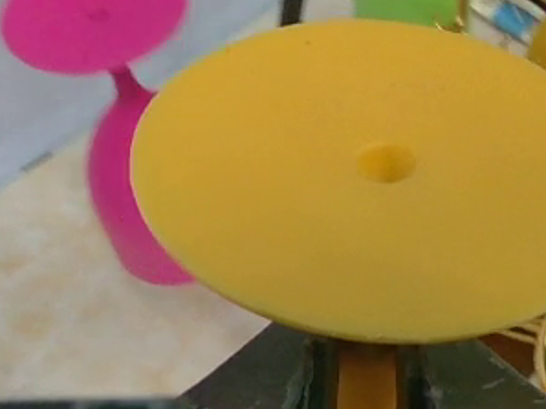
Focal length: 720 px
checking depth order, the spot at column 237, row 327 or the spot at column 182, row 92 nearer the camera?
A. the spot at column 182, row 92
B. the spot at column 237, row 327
A. the spot at column 182, row 92
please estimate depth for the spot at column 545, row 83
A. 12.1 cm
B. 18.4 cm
A. 12.1 cm
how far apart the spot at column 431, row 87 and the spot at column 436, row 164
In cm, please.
2.0 cm
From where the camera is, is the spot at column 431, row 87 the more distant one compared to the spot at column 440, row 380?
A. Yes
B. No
A. Yes
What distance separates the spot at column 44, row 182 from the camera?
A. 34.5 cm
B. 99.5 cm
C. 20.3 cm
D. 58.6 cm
D. 58.6 cm
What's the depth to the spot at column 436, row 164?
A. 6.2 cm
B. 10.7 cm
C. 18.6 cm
B. 10.7 cm
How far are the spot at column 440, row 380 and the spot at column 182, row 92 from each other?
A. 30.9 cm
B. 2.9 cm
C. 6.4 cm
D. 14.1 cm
C. 6.4 cm
